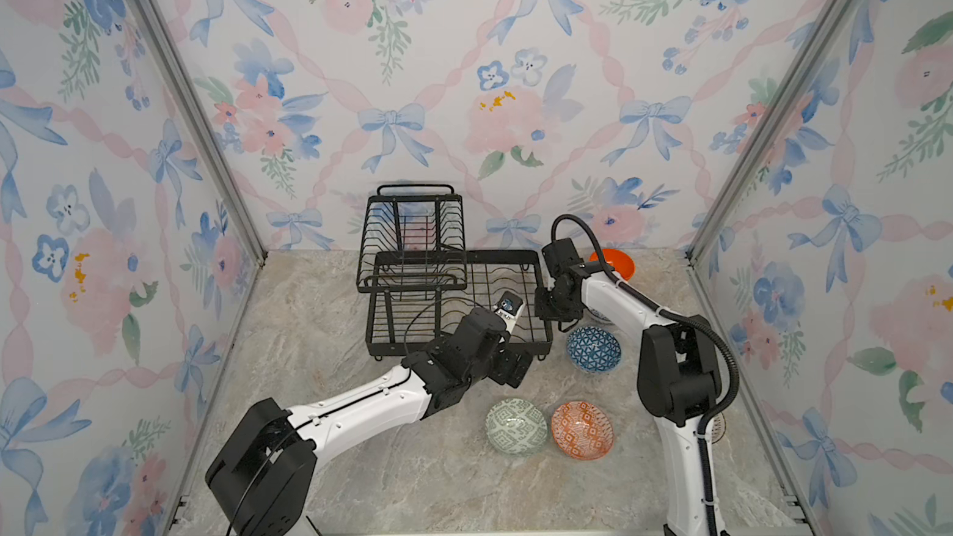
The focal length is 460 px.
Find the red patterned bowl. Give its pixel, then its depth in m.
(582, 431), 0.904 m
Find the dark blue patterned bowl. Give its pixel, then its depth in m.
(592, 349), 1.022 m
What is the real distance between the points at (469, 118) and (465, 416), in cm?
62.8
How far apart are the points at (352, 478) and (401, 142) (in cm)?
70.9
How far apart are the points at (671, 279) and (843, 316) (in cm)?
41.1
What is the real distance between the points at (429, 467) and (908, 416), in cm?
76.0
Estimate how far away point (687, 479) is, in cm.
63.4
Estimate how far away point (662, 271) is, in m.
1.188
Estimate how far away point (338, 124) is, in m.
0.979
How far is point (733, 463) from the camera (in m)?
0.878
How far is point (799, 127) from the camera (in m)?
0.899
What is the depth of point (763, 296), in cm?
99.9
